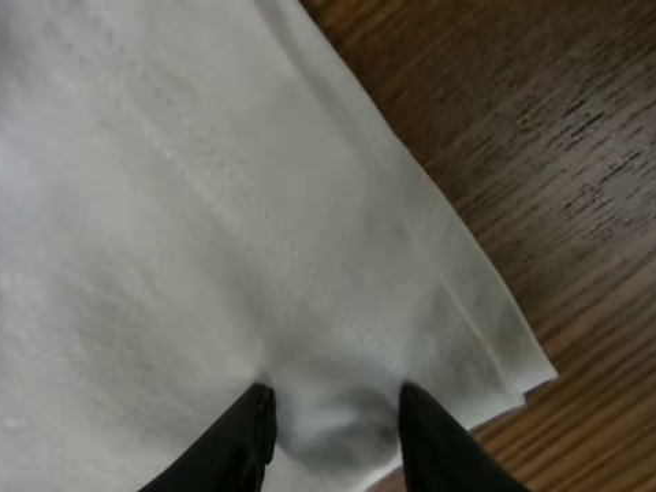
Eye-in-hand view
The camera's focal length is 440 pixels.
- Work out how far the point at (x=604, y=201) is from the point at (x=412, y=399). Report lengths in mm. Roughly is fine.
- About 55 millimeters.
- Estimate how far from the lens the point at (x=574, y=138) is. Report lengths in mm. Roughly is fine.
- It's about 82 millimeters away.
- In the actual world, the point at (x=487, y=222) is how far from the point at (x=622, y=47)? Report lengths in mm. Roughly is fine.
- Just about 39 millimeters.
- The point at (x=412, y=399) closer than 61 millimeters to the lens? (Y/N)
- N
